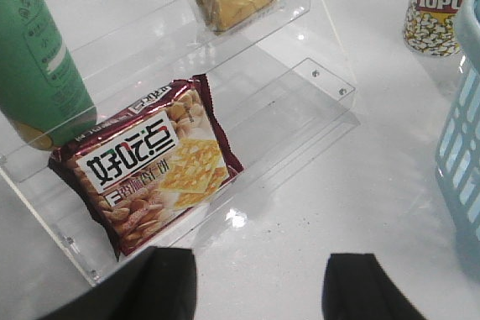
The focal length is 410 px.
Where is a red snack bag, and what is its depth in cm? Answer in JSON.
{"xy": [155, 160], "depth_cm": 35.3}
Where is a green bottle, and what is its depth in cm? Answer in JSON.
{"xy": [39, 88], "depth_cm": 29.9}
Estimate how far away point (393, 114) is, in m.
0.502
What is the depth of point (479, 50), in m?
0.290
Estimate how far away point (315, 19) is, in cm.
61.2
